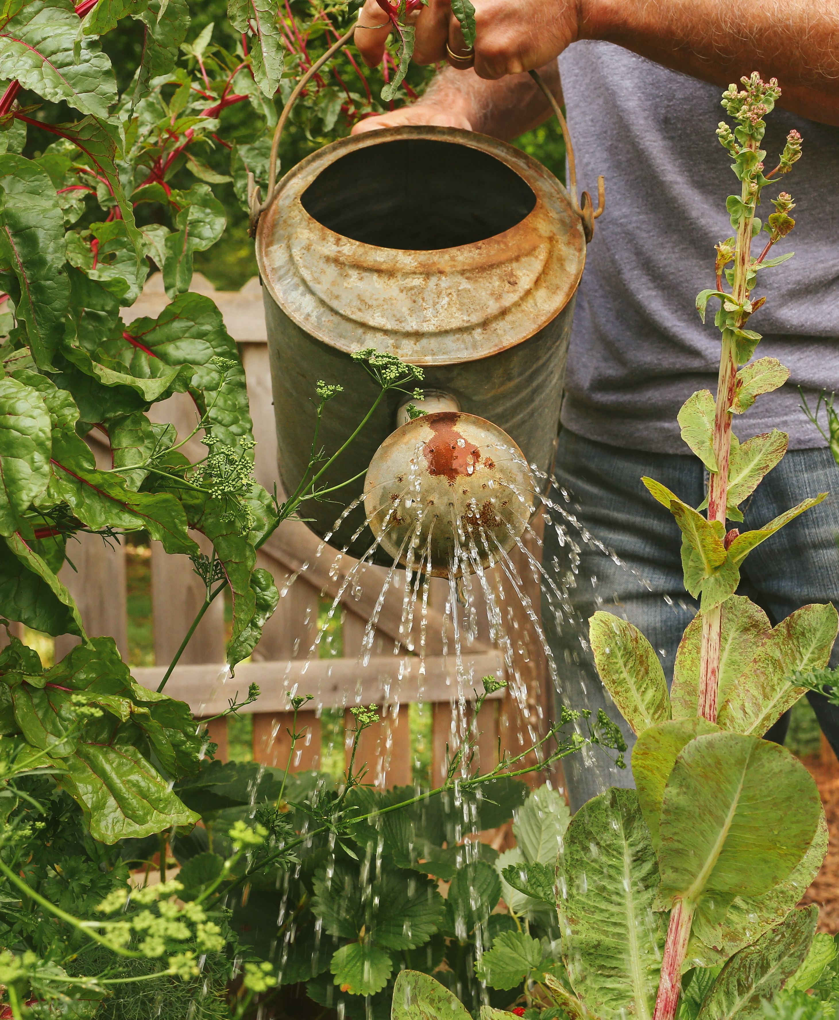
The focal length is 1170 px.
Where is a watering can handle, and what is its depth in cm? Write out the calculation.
Pixel: (325, 58)
Edges: (276, 138), (600, 177)
Apparent size = sqrt((600 - 276)^2 + (177 - 138)^2) = 326 px
Real size ≈ 24.4 cm
Distance from the camera = focal length * real size / apparent size = 1170 * 24.4 / 326 = 87.6 cm
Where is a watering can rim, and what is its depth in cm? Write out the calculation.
Pixel: (474, 140)
Edges: (256, 234), (584, 247)
Apparent size = sqrt((584 - 256)^2 + (247 - 234)^2) = 328 px
Real size ≈ 24.3 cm
Distance from the camera = focal length * real size / apparent size = 1170 * 24.3 / 328 = 86.7 cm
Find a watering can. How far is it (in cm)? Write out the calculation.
Pixel: (435, 309)
Edges: (349, 36), (431, 570)
Apparent size = sqrt((431 - 349)^2 + (570 - 36)^2) = 540 px
Real size ≈ 38.4 cm
Distance from the camera = focal length * real size / apparent size = 1170 * 38.4 / 540 = 83.2 cm
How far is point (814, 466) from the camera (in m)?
0.980
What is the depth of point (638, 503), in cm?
110.0
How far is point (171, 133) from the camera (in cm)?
100.0
